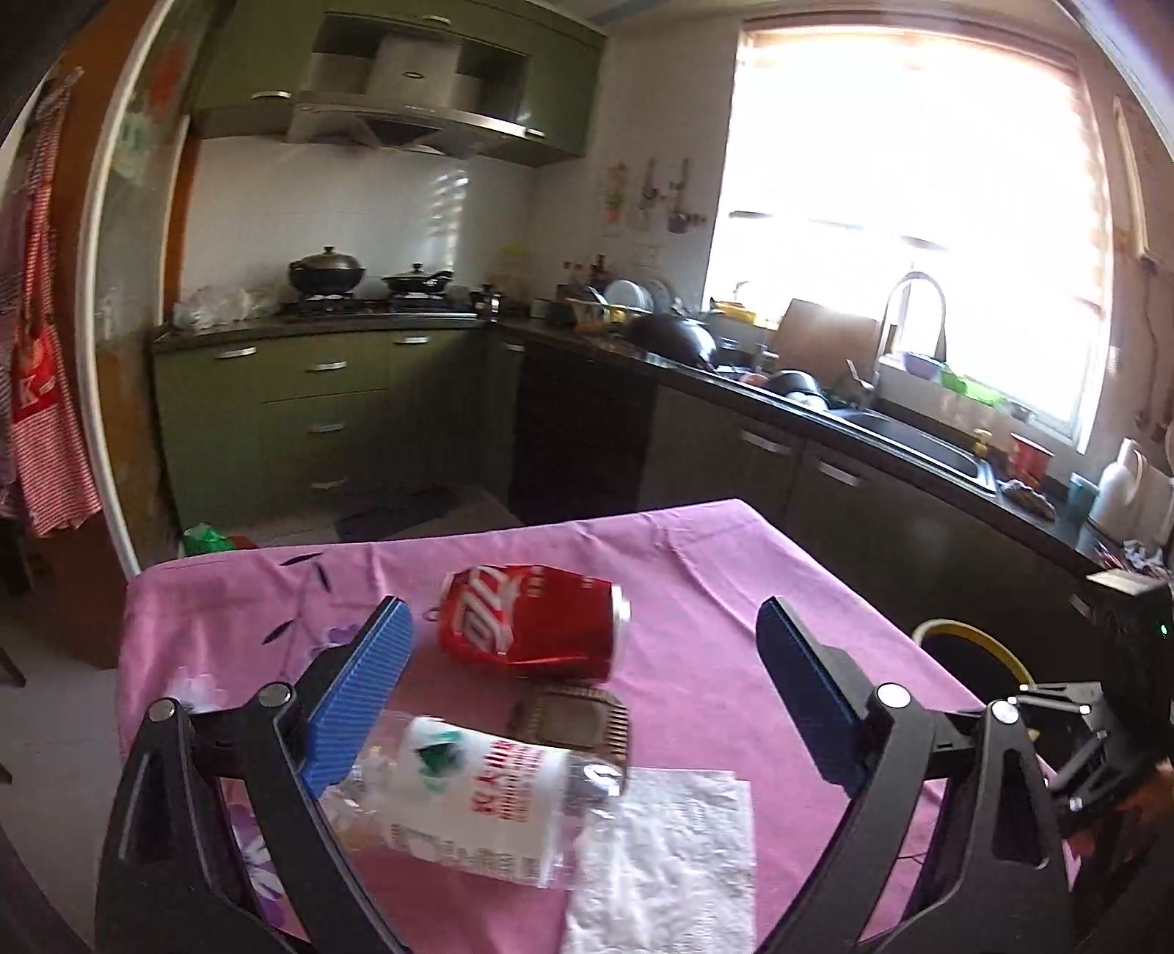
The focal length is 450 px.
Question: Before I go further, how long is the red can near [532, 621] (mm)?
Answer: 107

